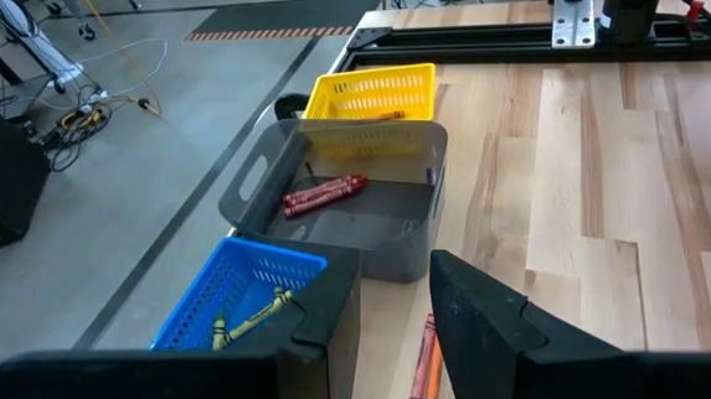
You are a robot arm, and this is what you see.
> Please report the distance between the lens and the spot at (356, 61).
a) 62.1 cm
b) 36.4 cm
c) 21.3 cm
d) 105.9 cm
a) 62.1 cm
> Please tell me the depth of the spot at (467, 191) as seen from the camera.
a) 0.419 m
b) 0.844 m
a) 0.419 m
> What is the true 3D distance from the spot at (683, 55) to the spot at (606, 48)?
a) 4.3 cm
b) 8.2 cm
b) 8.2 cm
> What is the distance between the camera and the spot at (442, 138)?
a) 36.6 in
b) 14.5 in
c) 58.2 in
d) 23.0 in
b) 14.5 in
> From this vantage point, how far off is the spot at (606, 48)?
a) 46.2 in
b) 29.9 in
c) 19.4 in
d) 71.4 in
c) 19.4 in
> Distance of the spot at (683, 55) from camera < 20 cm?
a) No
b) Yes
a) No
